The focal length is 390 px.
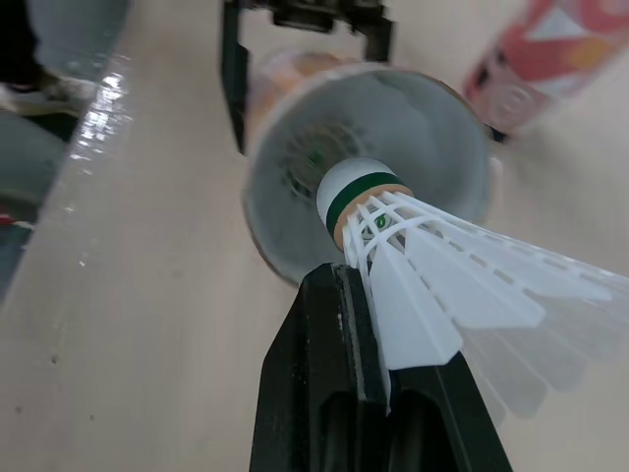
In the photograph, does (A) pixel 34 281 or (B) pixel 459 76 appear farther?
(B) pixel 459 76

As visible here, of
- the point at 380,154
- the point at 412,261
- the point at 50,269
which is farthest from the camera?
the point at 50,269

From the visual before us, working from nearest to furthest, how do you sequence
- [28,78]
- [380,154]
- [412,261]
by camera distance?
[412,261], [380,154], [28,78]

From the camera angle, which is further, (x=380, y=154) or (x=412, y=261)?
(x=380, y=154)

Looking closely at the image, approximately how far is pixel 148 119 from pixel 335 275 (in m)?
0.197

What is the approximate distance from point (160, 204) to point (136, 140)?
0.144ft

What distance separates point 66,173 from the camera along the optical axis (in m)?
0.200

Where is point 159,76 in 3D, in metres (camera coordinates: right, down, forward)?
(-0.099, -0.100, 0.237)

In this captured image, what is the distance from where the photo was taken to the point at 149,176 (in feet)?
0.690

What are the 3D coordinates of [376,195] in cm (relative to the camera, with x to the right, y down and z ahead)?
(1.5, -1.0, 9.6)

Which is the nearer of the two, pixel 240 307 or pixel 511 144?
pixel 240 307

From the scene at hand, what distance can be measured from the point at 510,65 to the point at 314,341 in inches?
10.42

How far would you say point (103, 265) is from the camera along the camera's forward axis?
0.187 metres

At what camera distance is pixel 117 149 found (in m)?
0.212

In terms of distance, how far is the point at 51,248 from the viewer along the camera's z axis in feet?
0.603

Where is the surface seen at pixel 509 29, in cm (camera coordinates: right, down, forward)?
(12.7, -13.7, 25.0)

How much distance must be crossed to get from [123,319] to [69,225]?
0.185 ft

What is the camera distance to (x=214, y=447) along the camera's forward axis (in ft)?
0.550

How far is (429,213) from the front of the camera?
0.279 ft

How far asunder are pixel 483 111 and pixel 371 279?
0.851 feet

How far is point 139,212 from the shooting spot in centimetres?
20.1

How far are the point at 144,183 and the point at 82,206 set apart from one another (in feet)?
0.108

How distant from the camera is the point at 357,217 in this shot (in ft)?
0.307
